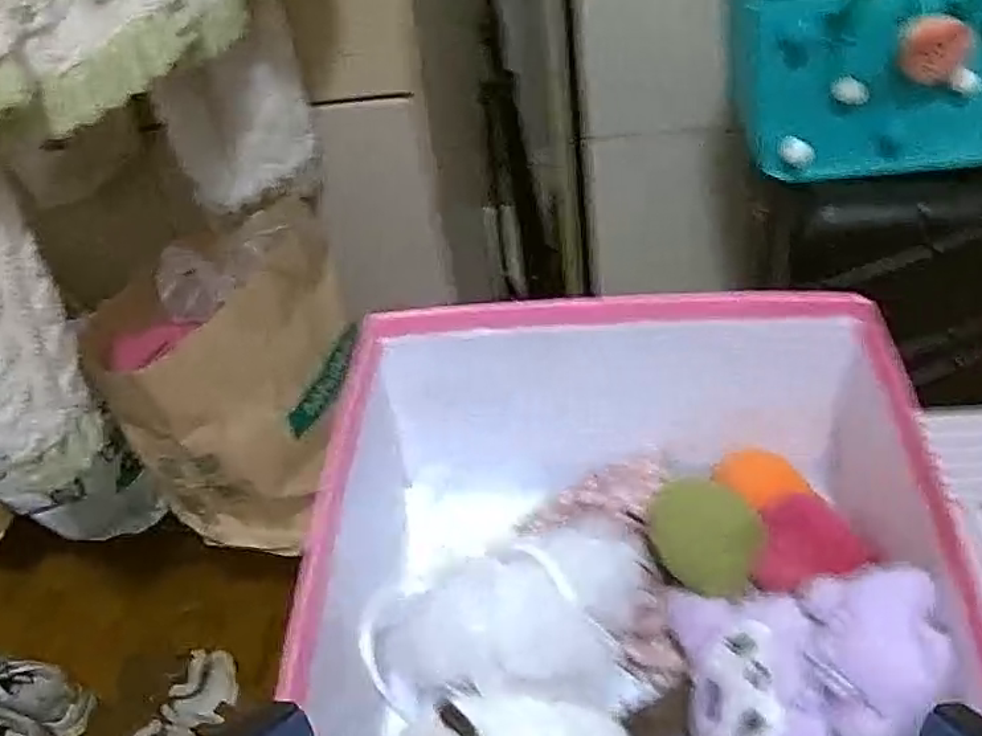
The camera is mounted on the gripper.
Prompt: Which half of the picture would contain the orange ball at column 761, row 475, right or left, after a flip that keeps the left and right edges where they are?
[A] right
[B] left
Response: A

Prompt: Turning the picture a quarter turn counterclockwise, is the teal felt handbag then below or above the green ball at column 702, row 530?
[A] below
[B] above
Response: B

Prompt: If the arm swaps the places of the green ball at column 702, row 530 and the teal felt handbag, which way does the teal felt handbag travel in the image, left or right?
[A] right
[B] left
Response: B

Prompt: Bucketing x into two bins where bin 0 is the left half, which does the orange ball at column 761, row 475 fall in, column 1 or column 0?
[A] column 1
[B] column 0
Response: A

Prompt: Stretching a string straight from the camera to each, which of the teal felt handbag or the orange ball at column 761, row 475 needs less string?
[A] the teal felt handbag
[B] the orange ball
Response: B

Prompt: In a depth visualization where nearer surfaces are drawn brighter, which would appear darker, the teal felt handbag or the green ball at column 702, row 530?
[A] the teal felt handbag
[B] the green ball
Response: A

